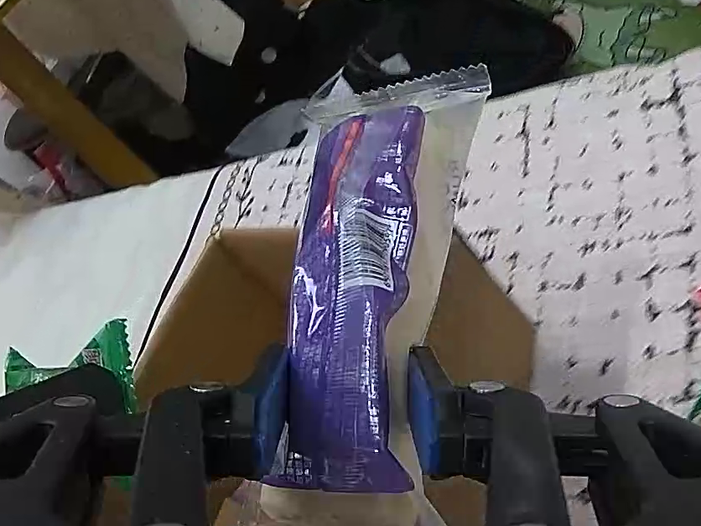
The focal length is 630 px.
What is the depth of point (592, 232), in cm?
31.9
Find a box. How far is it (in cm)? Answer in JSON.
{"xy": [227, 312], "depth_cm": 34.1}
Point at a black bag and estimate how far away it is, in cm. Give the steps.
Pixel: (446, 24)
Edges: (365, 35), (572, 40)
Apparent size = √((572 - 365)² + (40 - 35)²) = 207 px
Physical size ≈ 37.3 cm
Distance = focal length · physical size / apparent size = 630 · 37.3 / 207 = 113.5 cm
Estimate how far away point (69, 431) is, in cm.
7.9
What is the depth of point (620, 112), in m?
0.343
